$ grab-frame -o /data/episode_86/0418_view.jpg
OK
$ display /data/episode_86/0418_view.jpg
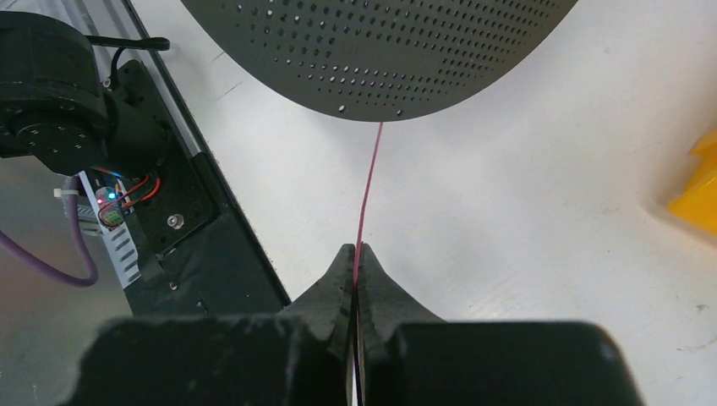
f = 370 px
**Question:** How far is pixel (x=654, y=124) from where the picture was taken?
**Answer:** around 25.3 cm

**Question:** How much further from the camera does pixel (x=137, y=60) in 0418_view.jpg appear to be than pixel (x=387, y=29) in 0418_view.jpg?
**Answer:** around 24.0 cm

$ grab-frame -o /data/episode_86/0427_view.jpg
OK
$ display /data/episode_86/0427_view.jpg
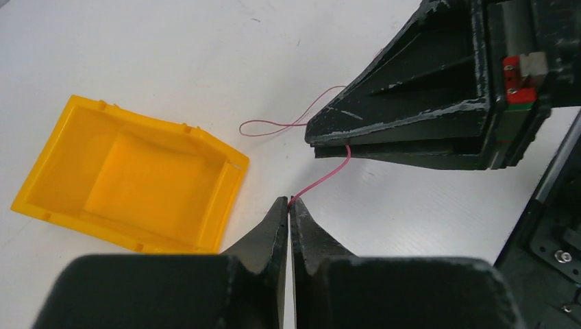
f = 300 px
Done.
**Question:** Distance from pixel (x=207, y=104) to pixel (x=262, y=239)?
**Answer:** around 31.8 cm

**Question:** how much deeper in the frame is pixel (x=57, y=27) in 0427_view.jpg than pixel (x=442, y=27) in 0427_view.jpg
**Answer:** around 25.8 cm

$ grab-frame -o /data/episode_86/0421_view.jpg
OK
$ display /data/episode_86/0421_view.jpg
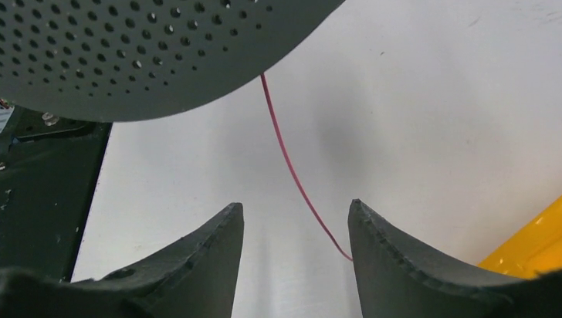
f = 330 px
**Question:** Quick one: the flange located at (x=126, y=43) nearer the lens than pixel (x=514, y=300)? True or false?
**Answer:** false

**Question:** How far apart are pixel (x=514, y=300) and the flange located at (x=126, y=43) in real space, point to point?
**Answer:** around 9.2 cm

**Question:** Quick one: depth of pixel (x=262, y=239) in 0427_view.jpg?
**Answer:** around 9.0 cm

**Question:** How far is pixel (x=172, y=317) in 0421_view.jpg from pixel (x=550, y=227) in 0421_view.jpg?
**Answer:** around 16.8 cm

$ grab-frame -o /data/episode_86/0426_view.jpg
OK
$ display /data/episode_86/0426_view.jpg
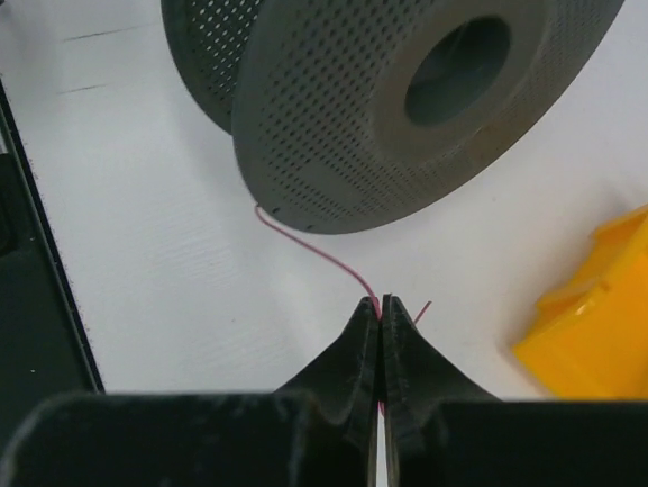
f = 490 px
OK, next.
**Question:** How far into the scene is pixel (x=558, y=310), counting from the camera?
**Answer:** around 33.0 cm

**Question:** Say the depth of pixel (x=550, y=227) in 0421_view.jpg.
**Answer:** around 14.7 cm

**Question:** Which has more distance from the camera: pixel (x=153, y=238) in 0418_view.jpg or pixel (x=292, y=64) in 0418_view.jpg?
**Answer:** pixel (x=153, y=238) in 0418_view.jpg

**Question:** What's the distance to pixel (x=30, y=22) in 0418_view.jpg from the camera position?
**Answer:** around 22.4 cm

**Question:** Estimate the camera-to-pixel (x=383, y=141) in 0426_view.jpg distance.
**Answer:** around 19.5 cm

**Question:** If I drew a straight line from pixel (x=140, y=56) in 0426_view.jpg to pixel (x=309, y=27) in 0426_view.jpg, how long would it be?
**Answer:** around 27.4 cm

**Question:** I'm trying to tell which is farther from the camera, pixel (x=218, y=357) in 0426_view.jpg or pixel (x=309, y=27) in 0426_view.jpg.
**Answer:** pixel (x=218, y=357) in 0426_view.jpg

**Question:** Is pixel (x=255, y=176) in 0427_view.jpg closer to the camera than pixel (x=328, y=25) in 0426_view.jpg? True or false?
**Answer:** false

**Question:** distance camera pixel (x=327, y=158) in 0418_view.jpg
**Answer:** around 30.4 cm

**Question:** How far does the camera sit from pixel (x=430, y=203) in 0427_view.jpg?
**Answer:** around 34.8 cm

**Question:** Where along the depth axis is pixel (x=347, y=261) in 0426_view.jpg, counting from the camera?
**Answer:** around 35.0 cm

